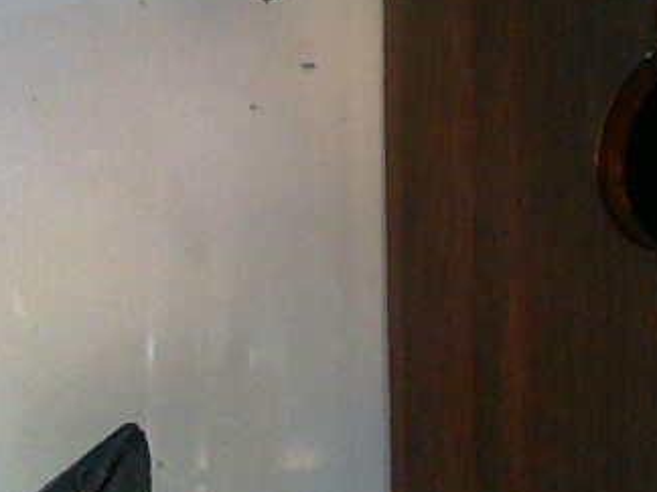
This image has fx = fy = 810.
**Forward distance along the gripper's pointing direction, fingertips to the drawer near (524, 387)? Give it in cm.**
6.9 centimeters.

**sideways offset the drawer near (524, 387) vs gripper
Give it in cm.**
Right by 1.7 centimeters.

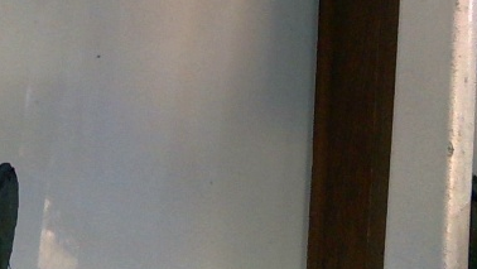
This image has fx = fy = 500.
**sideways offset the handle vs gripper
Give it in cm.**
Right by 3.6 centimeters.

